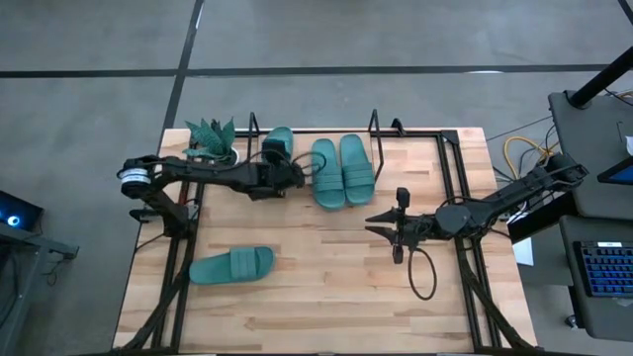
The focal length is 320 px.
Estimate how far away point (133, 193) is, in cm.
67.2
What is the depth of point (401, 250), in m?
0.77
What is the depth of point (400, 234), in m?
0.77
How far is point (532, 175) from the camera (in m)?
0.71
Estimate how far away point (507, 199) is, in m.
0.72
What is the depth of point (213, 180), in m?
0.73
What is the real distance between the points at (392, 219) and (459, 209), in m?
0.15
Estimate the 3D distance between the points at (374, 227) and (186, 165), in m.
0.47
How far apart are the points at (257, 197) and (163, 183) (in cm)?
23.6
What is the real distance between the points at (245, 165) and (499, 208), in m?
0.61
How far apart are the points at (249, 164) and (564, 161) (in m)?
0.74
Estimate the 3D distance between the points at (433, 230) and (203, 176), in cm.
54.9
